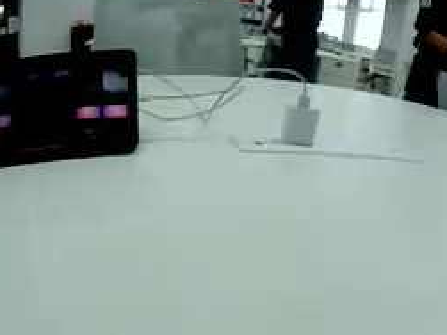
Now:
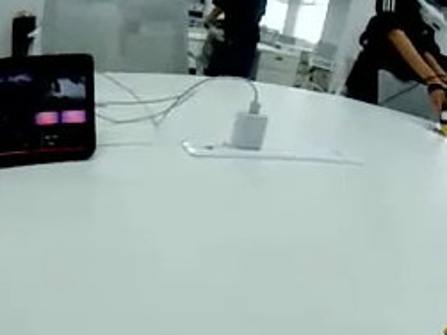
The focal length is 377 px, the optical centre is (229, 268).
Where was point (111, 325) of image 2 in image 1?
[132, 317]
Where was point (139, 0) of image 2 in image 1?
[194, 7]
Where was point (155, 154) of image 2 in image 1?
[203, 149]
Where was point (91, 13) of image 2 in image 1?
[146, 19]
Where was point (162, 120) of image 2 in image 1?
[211, 116]
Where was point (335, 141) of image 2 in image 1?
[393, 140]
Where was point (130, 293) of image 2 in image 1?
[158, 285]
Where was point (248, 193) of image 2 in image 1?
[298, 188]
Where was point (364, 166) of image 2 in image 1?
[423, 165]
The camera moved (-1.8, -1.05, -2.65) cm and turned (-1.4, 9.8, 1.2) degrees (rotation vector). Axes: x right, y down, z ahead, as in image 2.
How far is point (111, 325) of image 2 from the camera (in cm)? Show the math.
Match in image 1: (132, 317)
Lens distortion: too large to triangulate
Depth ≈ 23.4 cm
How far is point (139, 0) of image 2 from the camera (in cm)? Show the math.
Match in image 1: (194, 7)
Lens distortion: too large to triangulate
Depth ≈ 88.1 cm
